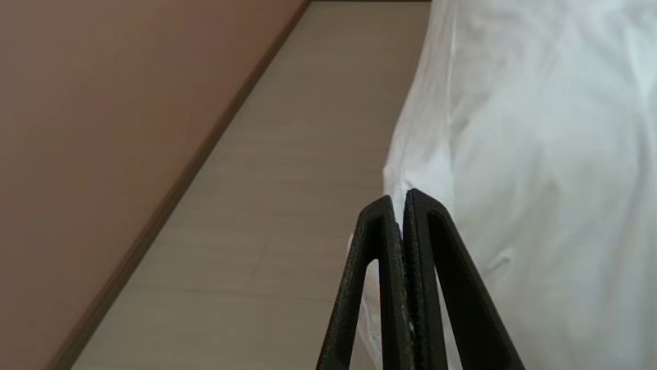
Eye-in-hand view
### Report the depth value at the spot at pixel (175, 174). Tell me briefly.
135.9 cm from the camera.

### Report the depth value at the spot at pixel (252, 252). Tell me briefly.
116.5 cm from the camera.

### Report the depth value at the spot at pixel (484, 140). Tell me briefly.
46.2 cm from the camera.

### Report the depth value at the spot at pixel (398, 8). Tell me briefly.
243.1 cm from the camera.

